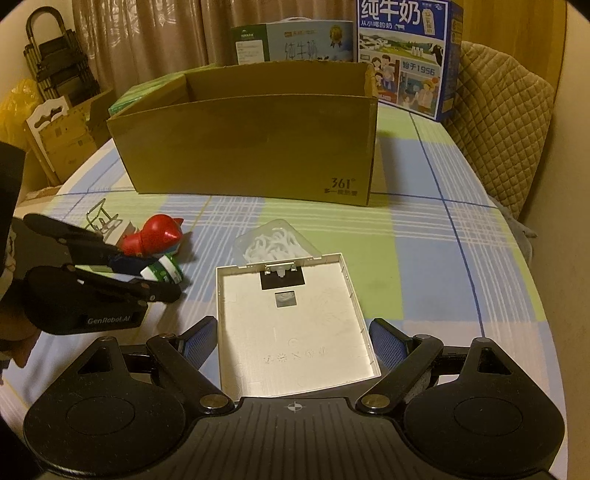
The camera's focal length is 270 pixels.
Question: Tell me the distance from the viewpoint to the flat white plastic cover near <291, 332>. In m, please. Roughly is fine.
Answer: 0.14 m

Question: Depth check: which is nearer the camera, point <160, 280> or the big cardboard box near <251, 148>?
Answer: point <160, 280>

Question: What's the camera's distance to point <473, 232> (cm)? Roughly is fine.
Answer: 27 cm

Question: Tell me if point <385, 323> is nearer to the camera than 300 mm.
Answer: yes

